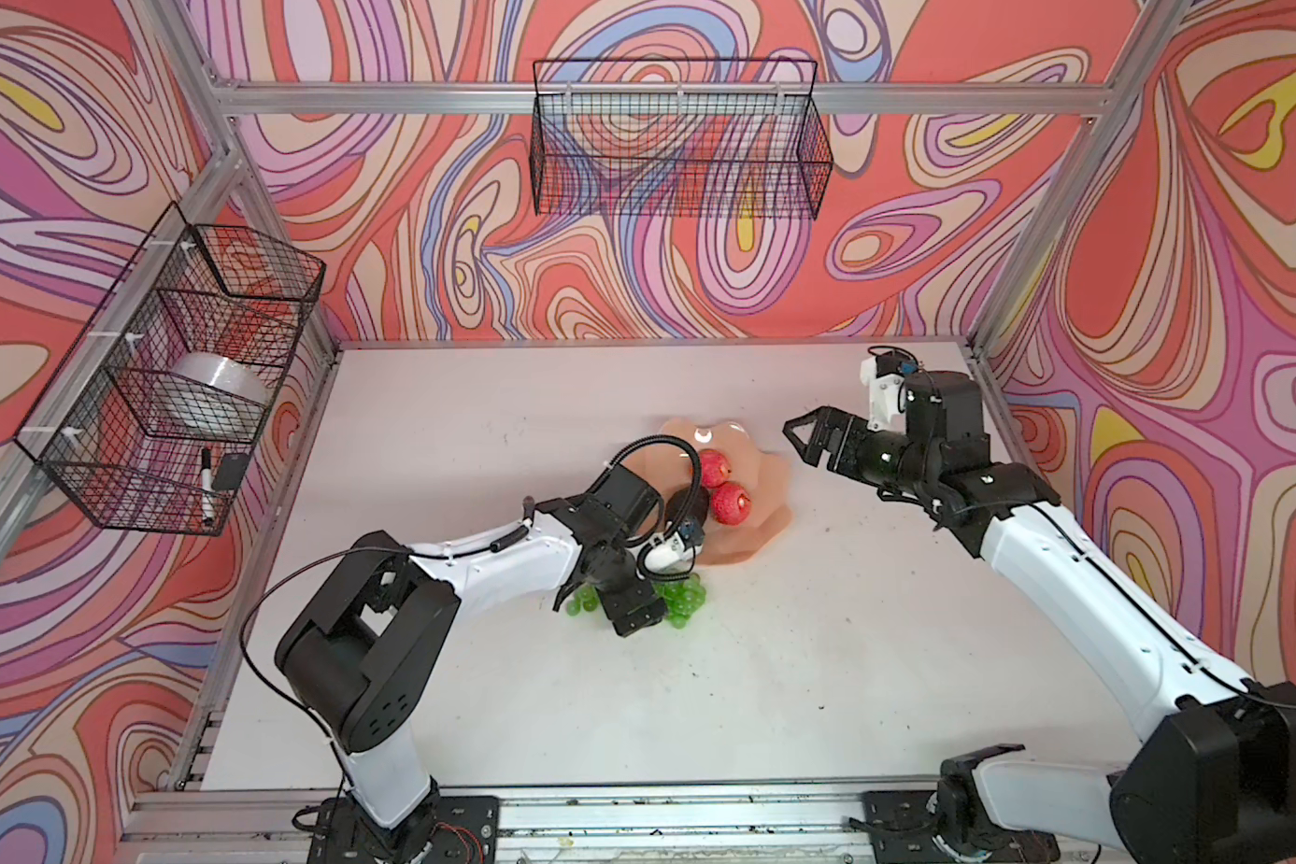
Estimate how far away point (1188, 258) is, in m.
0.820
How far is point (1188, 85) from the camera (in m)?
0.832
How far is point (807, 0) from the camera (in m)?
0.865
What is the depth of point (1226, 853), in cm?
41.5
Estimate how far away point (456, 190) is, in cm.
104.7
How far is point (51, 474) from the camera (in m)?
0.621
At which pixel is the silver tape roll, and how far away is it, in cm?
(243, 386), 74.5 cm
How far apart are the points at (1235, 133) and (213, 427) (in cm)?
118.1
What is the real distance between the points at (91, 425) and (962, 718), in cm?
101.9
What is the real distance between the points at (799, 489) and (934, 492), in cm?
44.9
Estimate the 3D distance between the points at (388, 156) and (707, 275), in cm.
53.8
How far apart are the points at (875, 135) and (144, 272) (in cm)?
96.9
